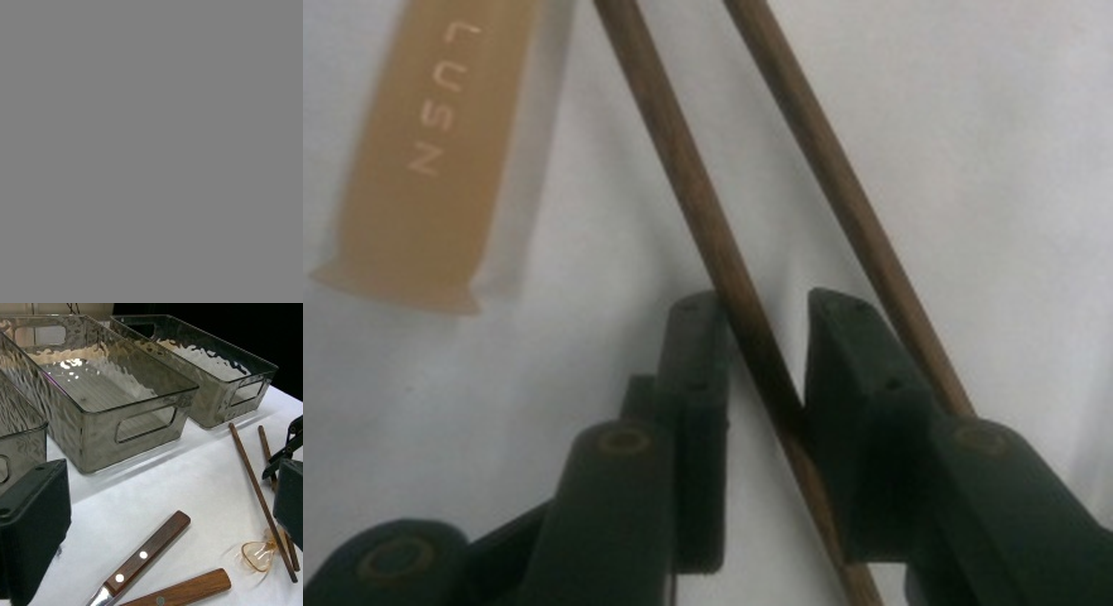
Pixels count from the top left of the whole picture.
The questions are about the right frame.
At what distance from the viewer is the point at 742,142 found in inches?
4.20

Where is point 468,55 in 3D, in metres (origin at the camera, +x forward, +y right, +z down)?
(0.086, -0.033, -0.034)

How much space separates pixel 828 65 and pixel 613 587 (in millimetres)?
93

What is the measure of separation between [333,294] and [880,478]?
7.9 cm

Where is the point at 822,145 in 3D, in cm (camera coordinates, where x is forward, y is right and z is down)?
(10.9, 2.0, -2.8)

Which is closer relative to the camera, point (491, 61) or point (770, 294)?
point (491, 61)

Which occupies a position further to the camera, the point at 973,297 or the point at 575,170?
the point at 973,297

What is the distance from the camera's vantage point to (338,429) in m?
0.094

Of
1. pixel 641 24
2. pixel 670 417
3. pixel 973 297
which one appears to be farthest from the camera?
pixel 973 297

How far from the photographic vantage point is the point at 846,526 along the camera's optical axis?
0.075 m

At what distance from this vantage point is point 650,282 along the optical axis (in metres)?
0.106

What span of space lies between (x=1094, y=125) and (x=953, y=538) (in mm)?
109

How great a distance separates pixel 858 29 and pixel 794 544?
0.097m

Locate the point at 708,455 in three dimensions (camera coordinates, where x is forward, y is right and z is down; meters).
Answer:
(0.067, 0.000, 0.016)

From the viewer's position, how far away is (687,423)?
0.219 feet

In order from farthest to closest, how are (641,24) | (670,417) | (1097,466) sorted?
(1097,466) > (641,24) > (670,417)

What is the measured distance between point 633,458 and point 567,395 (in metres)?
0.044

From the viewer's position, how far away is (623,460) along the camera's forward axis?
6.2 cm

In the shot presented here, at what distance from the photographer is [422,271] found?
90 millimetres

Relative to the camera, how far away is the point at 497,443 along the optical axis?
4.01 inches

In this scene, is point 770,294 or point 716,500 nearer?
point 716,500

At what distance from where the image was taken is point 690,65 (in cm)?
10.2

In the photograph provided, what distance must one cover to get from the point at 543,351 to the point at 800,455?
45mm
